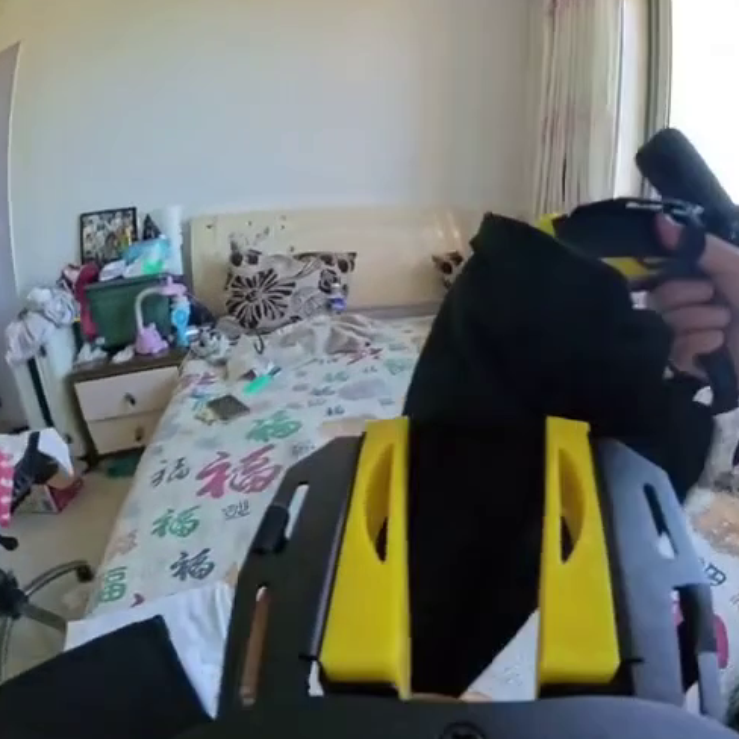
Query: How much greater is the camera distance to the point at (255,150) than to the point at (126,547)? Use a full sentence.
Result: In this image, the point at (255,150) is behind the point at (126,547) by roughly 1.70 metres.
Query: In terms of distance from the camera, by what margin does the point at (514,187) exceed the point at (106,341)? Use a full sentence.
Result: The difference in camera distance, the point at (514,187) minus the point at (106,341), is 0.63 metres.
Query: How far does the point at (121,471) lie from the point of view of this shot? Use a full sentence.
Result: The z-distance from the camera to the point at (121,471) is 2.24 metres.
